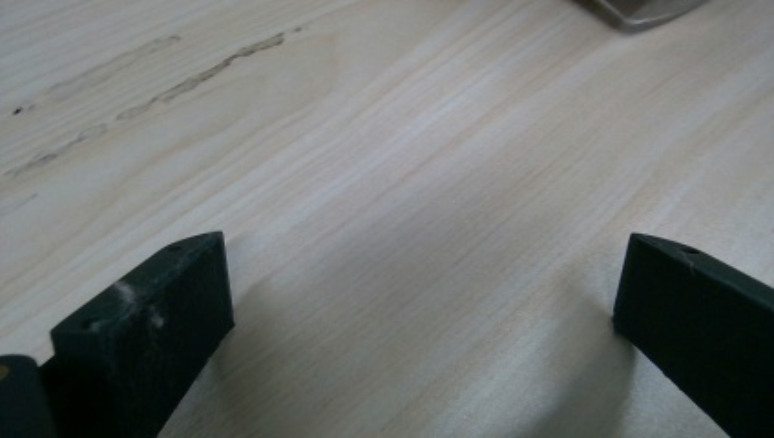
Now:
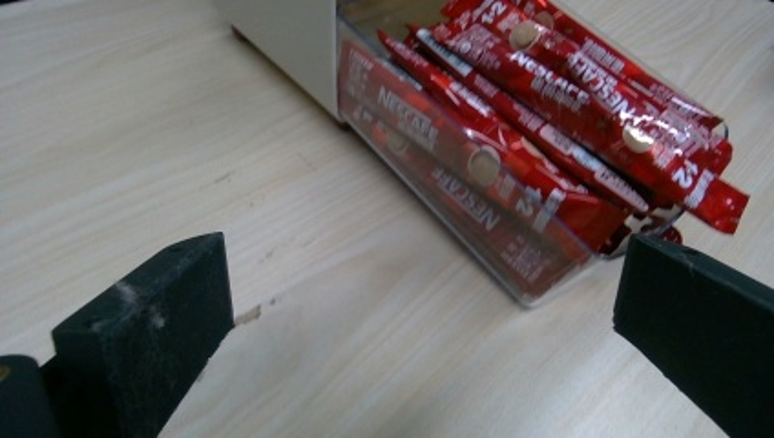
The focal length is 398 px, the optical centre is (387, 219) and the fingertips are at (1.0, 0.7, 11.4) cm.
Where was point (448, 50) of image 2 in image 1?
out of view
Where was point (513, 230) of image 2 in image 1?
out of view
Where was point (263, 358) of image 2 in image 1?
[289, 82]
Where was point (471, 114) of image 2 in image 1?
out of view
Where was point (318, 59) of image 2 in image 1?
out of view
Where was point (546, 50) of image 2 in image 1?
out of view
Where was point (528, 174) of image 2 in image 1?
out of view
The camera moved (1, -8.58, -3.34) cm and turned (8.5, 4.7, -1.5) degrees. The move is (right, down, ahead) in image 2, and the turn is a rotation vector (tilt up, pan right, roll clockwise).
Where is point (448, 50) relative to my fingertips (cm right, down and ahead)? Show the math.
In image 1: out of view, so can't triangulate
Depth by eye ≈ 19.2 cm
Right of the camera = (x - centre x) * depth / focal length = (448 - 387) * 19.2 / 398 = 2.9 cm
Down from the camera = (y - centre y) * depth / focal length = (50 - 219) * 19.2 / 398 = -8.2 cm
Offset = (right, down, depth) - fingertips = (2.9, -8.2, 19.2) - (1.0, 0.7, 11.4) = (1.9, -8.9, 7.8) cm
Between the fingers? no
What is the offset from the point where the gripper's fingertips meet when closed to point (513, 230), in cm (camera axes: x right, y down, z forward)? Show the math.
In image 1: out of view, so can't triangulate
Depth by eye ≈ 17.7 cm
Right of the camera = (x - centre x) * depth / focal length = (513 - 387) * 17.7 / 398 = 5.6 cm
Down from the camera = (y - centre y) * depth / focal length = (230 - 219) * 17.7 / 398 = 0.5 cm
Offset = (right, down, depth) - fingertips = (5.6, 0.5, 17.7) - (1.0, 0.7, 11.4) = (4.6, -0.2, 6.3) cm
Between the fingers? no
